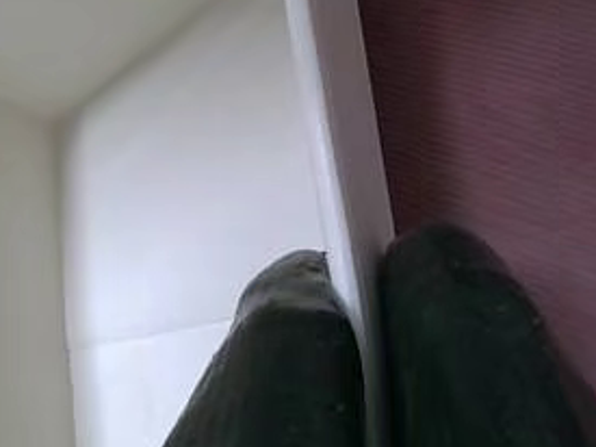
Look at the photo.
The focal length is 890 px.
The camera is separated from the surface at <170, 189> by 146 mm.
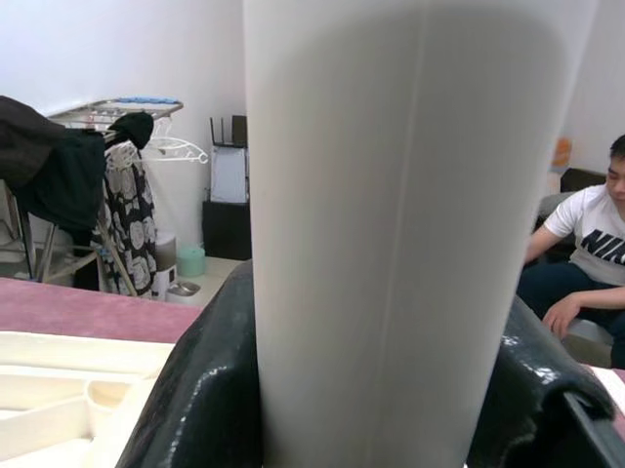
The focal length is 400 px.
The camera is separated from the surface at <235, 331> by 60 mm.
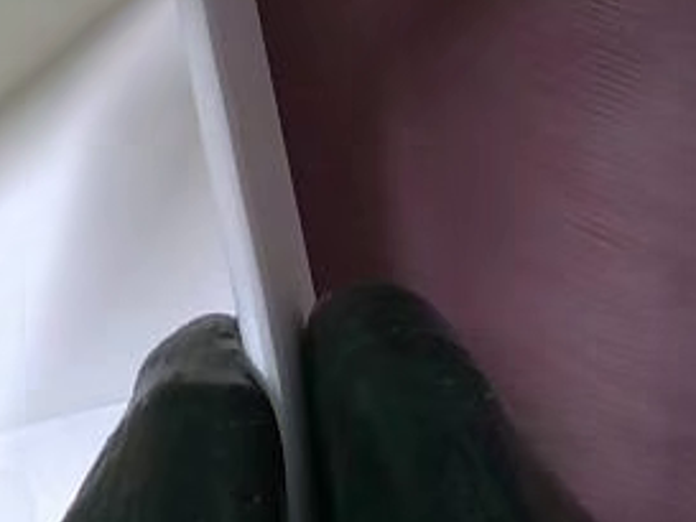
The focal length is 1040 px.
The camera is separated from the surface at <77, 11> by 137 mm.
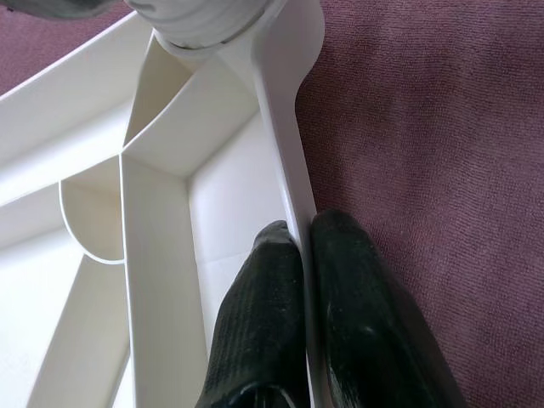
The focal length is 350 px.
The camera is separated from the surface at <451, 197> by 115 mm.
